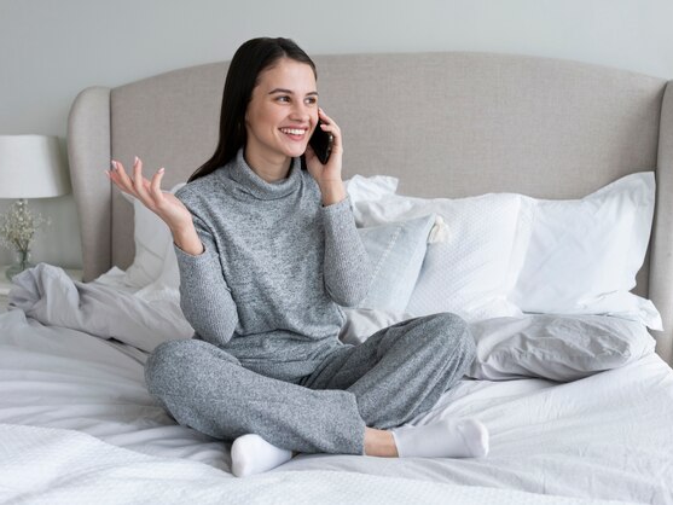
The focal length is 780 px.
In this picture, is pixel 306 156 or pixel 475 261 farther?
pixel 475 261

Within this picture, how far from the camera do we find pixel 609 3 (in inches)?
92.6

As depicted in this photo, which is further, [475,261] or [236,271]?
[475,261]

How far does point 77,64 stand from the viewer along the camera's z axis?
9.80 feet

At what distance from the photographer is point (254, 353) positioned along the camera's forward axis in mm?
1568

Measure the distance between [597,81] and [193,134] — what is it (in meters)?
1.35

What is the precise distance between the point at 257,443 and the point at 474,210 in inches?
45.2

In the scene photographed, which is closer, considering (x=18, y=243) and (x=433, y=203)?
(x=433, y=203)

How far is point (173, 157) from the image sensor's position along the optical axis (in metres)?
2.78

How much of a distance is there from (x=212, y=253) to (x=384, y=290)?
62cm

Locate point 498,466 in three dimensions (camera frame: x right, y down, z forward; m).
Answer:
(0.25, 0.33, 1.21)

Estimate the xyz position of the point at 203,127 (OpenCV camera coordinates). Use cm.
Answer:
(-46, -44, 274)

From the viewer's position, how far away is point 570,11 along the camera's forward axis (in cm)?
239

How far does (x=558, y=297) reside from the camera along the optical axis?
2.17m

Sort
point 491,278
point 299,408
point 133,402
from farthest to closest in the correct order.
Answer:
point 491,278 > point 133,402 > point 299,408

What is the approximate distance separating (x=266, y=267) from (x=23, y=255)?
1678mm

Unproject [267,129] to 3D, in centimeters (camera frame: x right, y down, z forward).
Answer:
(-14, -25, 158)

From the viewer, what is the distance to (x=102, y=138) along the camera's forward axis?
2863 mm

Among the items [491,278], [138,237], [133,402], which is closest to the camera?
[133,402]

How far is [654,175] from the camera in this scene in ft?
7.42

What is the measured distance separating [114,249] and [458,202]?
1359 mm

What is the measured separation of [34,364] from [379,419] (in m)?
0.80

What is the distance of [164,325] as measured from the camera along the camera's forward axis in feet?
6.37
